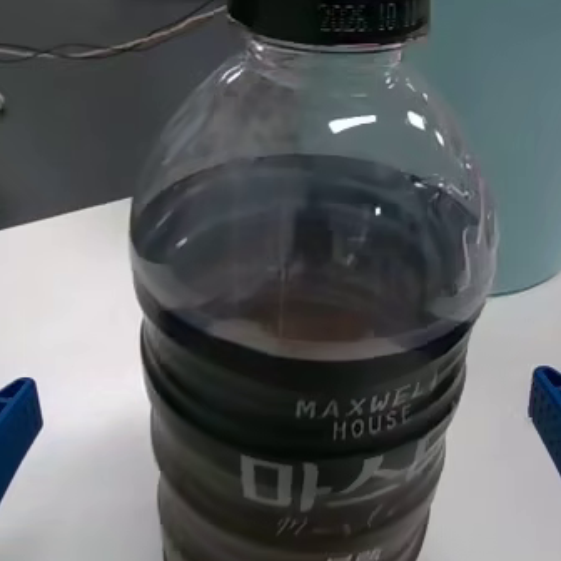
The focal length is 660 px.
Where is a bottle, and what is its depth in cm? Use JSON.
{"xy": [311, 267], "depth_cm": 9.7}
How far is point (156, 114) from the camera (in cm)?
242.4
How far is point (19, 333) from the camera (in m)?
0.270
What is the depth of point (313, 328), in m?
0.098
